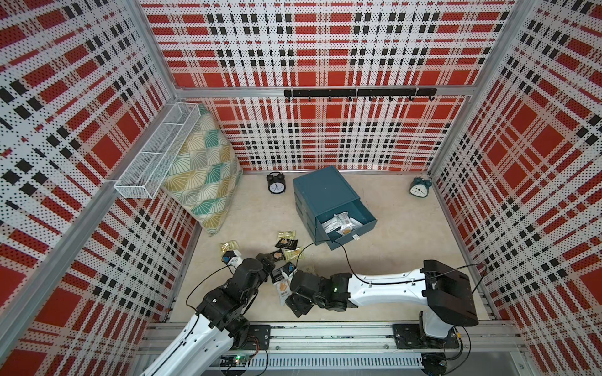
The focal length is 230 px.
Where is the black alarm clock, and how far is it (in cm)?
(277, 184), 111.1 cm
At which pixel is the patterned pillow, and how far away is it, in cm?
(203, 182), 87.3 cm
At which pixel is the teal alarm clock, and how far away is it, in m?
(419, 186), 1.093 m
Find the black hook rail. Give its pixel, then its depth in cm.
(329, 94), 90.0 cm
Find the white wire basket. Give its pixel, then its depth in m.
(143, 178), 0.699 m
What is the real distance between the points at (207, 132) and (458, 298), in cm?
97.5
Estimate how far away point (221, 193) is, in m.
0.958
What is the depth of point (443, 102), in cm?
98.0
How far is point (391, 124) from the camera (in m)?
1.072
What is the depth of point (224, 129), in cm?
108.6
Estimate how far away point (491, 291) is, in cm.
88.3
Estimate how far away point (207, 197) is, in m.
0.904
